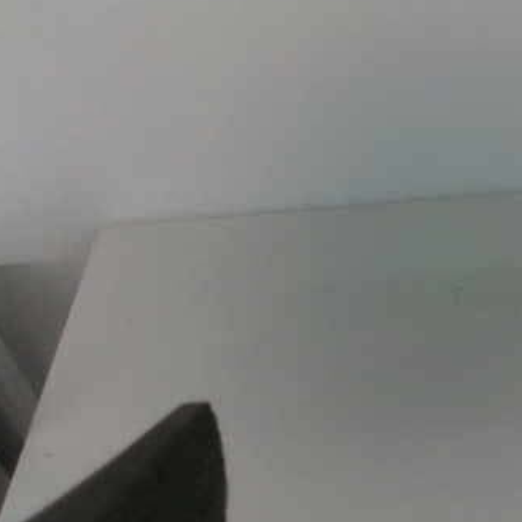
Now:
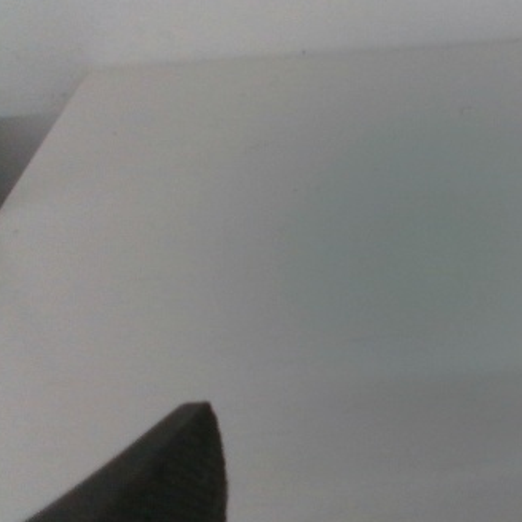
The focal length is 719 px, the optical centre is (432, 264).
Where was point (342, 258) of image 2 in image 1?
[348, 503]
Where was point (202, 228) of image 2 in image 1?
hidden
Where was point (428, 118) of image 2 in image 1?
[424, 302]
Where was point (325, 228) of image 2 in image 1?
[331, 460]
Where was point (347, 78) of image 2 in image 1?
[347, 240]
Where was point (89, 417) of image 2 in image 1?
out of view
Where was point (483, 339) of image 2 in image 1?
out of view
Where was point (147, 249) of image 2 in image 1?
hidden
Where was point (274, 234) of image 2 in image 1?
[285, 467]
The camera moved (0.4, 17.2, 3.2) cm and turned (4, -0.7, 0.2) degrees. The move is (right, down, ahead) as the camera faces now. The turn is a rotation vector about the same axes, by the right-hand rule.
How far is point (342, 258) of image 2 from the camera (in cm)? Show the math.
In image 1: (348, 503)
Lens distortion: small
Without the rotation = (348, 503) rotated by (-4, 0.7, -0.2) degrees = (356, 560)
Shift in y = 560 - 258 = 302 px
Pixels from centre = 560 - 264 = 296 px
Depth = (focal length × move down - pixels from centre × move ahead) / shift = (719 × 17.2 - 296 × 3.2) / 302 = (12366.8 - 947.2) / 302 = 11419.6 / 302 = 37.8 cm
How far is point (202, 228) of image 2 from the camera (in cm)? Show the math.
In image 1: hidden, so can't triangulate
Estimated depth ≈ 40.9 cm
